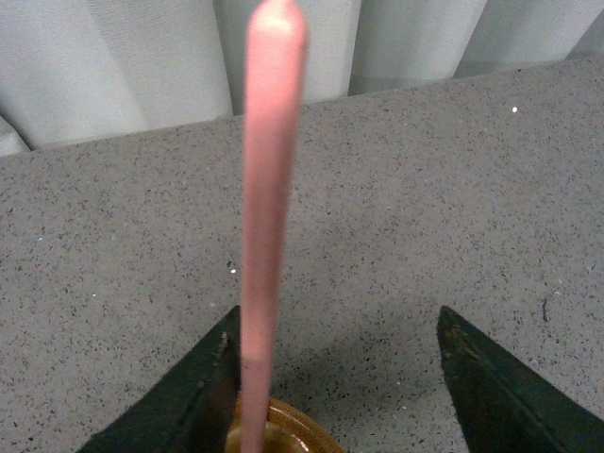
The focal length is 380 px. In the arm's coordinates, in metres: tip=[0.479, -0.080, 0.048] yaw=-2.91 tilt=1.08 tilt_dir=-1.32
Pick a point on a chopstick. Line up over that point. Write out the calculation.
Chopstick: at (272, 189)
Spot straight below the gripper: (319, 396)
Offset right in the image: about -0.011 m
Offset up in the image: about -0.002 m
Image right, in the arm's axes = (cos(yaw), sin(yaw)) = (cos(-2.91), sin(-2.91)) = (-0.973, -0.230)
Image up, in the arm's axes = (-sin(yaw), cos(yaw)) = (0.230, -0.973)
Move = offset right * image right + offset up * image up = -0.011 * (-0.973, -0.230) + (-0.002) * (0.230, -0.973) = (0.010, 0.004) m
Goal = tip + move = (0.479, -0.080) + (0.010, 0.004) = (0.489, -0.076) m
Distance to move = sqrt(0.010^2 + 0.004^2) = 0.011 m
Lined up before the move (within 0.02 m)? 0.011 < 0.02, so yes
